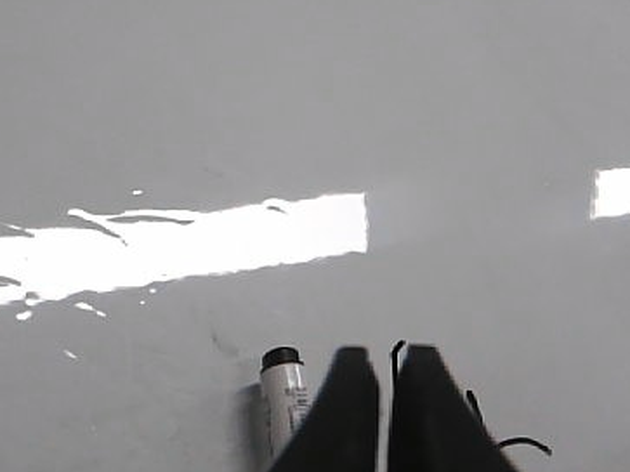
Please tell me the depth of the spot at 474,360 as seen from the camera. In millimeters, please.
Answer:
349 mm.
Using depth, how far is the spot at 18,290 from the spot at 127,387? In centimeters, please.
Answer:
4.9 cm.
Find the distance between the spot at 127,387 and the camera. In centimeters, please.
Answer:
29.6 cm.
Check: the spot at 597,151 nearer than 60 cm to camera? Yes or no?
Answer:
Yes.
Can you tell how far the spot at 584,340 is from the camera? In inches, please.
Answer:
14.8 in.
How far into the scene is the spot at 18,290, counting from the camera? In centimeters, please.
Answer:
30.0 cm.
